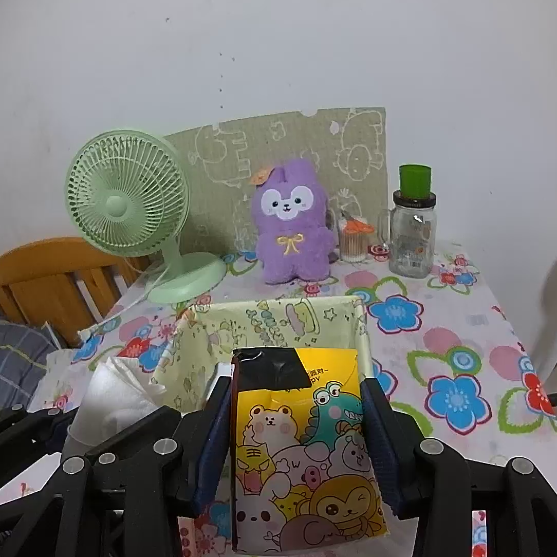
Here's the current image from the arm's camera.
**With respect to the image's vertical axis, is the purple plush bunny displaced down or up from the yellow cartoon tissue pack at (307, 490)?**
Up

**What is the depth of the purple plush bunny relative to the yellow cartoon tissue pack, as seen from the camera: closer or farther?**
Farther

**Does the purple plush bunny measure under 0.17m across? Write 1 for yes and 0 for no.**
1

